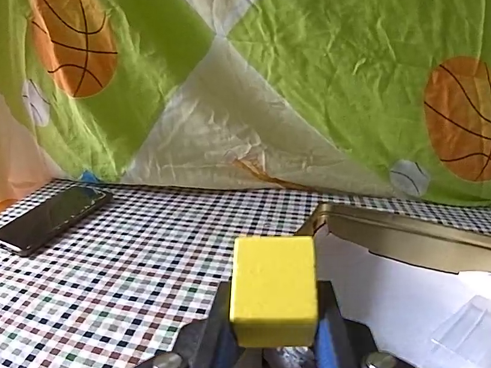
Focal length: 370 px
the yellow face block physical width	2.4cm.
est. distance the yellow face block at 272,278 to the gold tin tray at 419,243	25.2cm.
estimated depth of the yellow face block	10.5cm.
